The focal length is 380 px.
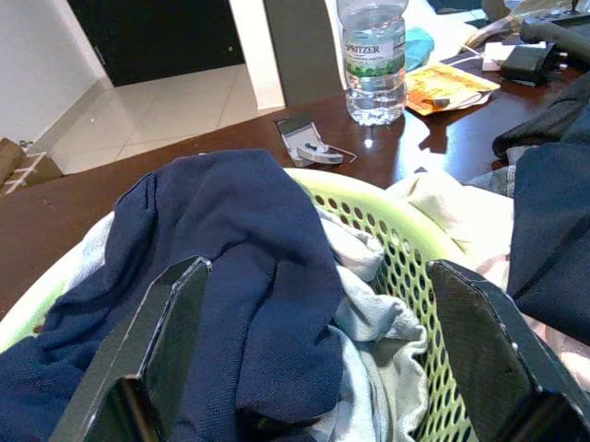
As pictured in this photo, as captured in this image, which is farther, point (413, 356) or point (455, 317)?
point (413, 356)

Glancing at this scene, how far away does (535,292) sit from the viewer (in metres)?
0.17

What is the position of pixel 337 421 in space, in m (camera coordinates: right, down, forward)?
(0.019, 0.097, 0.181)

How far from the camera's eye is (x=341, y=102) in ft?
1.78

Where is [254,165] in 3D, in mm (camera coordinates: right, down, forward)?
(-30, -39, 263)

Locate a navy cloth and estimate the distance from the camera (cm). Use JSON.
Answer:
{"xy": [239, 275], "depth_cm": 22.1}

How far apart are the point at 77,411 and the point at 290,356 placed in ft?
0.41

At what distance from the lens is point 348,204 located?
273 millimetres

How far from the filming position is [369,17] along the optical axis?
399 millimetres

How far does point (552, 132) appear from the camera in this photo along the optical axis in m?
0.35

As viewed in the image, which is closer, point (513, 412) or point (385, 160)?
point (513, 412)

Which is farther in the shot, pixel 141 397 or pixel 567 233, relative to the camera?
pixel 567 233

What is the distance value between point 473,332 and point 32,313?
26.4 centimetres

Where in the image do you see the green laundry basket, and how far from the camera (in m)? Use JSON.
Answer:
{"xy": [406, 249], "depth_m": 0.235}

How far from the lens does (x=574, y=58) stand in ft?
1.66

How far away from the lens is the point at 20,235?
0.47 m

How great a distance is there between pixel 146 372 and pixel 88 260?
0.766ft

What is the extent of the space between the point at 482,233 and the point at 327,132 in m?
0.32

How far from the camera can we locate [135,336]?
0.07 metres
